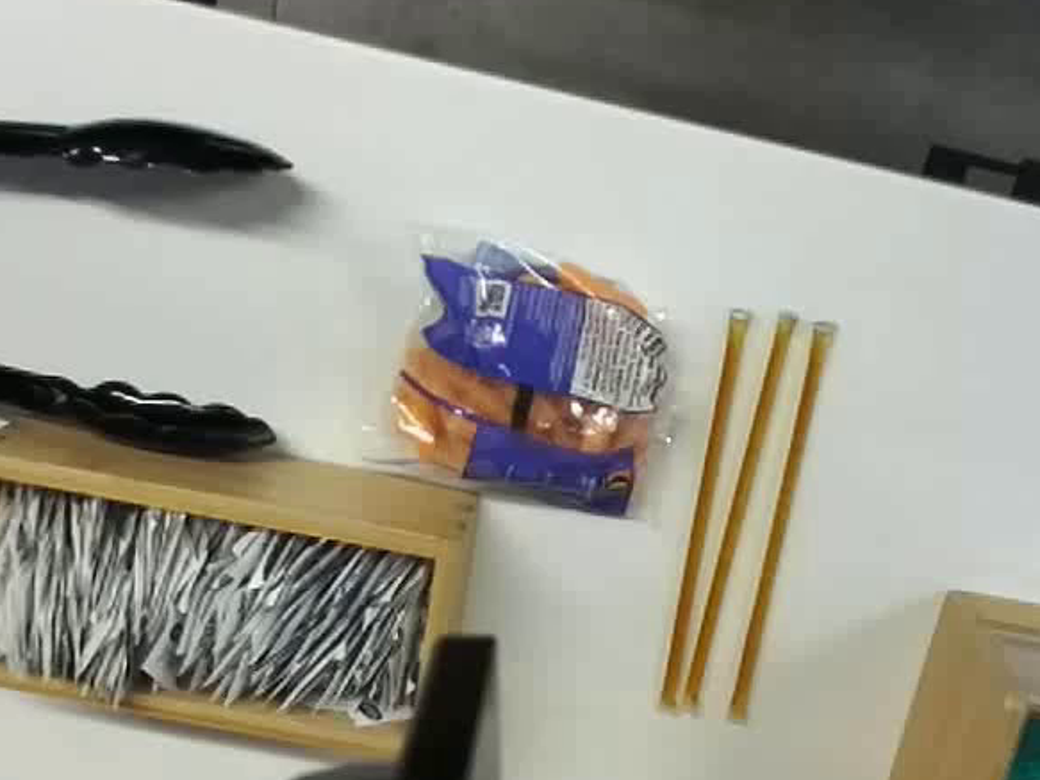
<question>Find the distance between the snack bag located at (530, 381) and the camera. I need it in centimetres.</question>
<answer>Close to 46.4 cm.</answer>
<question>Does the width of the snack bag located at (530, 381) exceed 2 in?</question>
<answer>Yes</answer>
